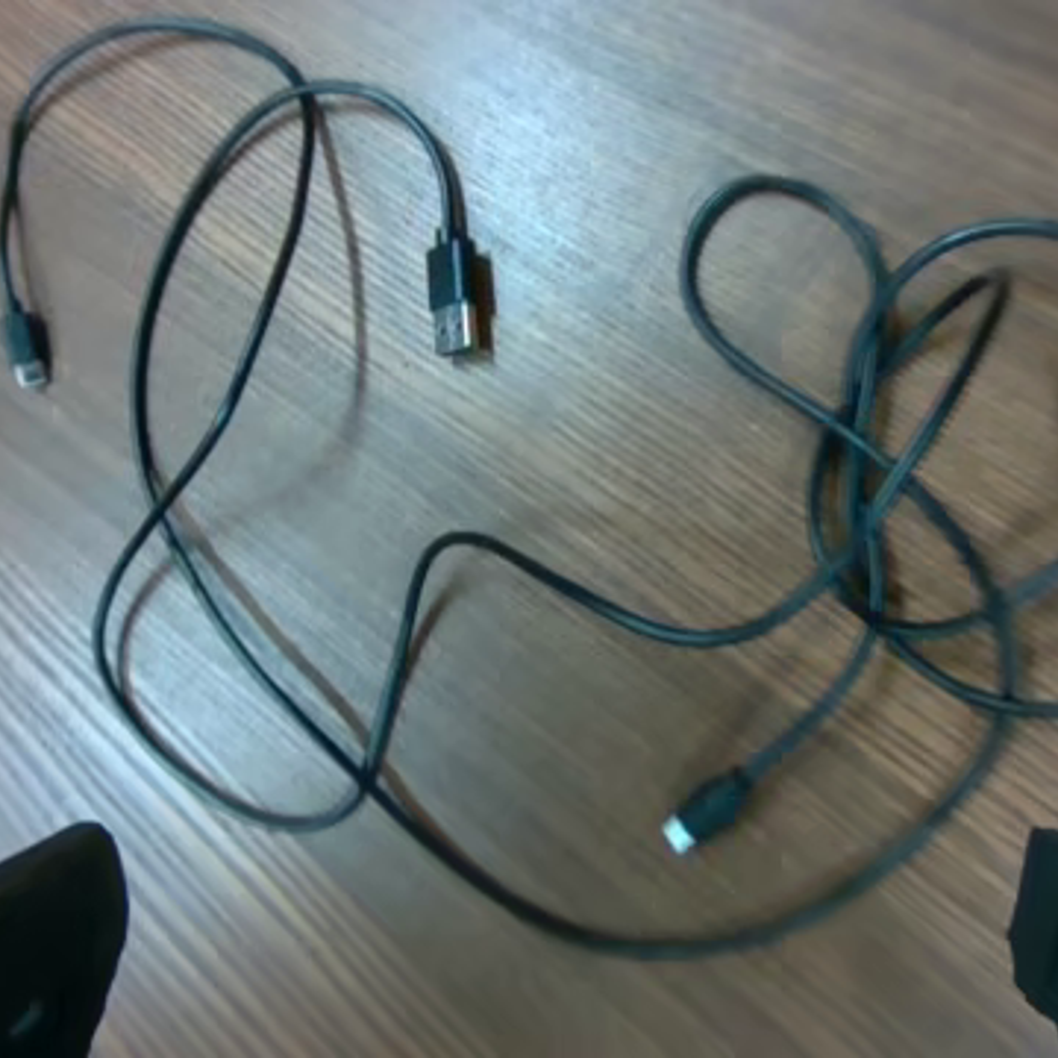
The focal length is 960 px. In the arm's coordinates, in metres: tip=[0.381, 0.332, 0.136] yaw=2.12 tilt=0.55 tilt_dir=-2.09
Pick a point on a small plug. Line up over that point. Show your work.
Small plug: at (706, 812)
Where the gripper would land: (754, 698)
Offset right in the image ≈ -0.011 m
Offset up in the image ≈ -0.027 m
Image right, in the arm's axes = (cos(yaw), sin(yaw)) = (cos(2.12), sin(2.12)) = (-0.522, 0.853)
Image up, in the arm's axes = (-sin(yaw), cos(yaw)) = (-0.853, -0.522)
Move = offset right × image right + offset up × image up = -0.011 × (-0.522, 0.853) + (-0.027) × (-0.853, -0.522) = (0.029, 0.005) m
Target = tip + move = (0.381, 0.332) + (0.029, 0.005) = (0.410, 0.337) m
Distance to move = √(0.029² + 0.005²) = 0.029 m
Lined up already (within 0.02 m)? 0.029 ≥ 0.02, so no
